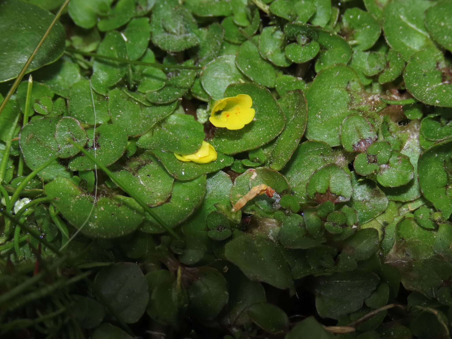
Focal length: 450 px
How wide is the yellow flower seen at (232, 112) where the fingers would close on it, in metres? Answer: approx. 0.016 metres
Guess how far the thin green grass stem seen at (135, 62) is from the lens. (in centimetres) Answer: approx. 15.9 centimetres
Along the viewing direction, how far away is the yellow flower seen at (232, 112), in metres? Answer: approx. 0.154 metres
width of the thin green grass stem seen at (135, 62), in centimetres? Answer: approx. 0.1 centimetres
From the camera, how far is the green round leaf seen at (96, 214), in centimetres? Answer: approx. 14.0 centimetres
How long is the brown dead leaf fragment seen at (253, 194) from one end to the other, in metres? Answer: approx. 0.014 metres
